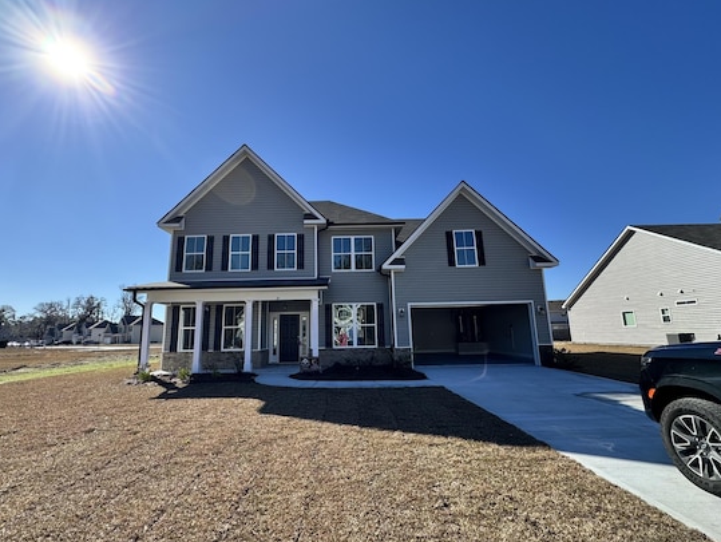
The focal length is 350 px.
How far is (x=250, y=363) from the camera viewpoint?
1300 centimetres

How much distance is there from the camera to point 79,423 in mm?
6377

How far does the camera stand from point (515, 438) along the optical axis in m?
5.44

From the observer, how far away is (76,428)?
6023 millimetres

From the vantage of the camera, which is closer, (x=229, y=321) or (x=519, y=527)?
(x=519, y=527)

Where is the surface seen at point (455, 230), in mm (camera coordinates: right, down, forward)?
(4073, -1767, 15242)

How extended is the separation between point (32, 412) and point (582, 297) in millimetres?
33659

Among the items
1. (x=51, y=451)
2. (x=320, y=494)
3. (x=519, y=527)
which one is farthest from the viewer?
(x=51, y=451)

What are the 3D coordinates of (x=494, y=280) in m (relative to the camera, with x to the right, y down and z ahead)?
(5.56, 0.37, 14.87)

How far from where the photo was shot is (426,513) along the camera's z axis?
3.20 m

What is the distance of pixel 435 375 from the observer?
12451 millimetres

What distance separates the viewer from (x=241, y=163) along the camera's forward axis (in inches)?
614

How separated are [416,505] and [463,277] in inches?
482

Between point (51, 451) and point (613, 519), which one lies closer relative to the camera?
point (613, 519)

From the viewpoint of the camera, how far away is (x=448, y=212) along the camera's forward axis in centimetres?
1534

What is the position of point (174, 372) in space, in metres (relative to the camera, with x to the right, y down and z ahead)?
(-7.46, 4.05, 13.46)

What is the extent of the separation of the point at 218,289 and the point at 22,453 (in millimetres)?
8151

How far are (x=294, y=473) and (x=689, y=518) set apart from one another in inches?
145

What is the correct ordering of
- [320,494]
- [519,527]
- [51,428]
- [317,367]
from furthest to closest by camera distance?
[317,367]
[51,428]
[320,494]
[519,527]

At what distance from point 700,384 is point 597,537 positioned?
6.61 ft

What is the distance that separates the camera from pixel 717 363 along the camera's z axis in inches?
141

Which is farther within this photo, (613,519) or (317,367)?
(317,367)

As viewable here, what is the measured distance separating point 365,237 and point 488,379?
7811 mm
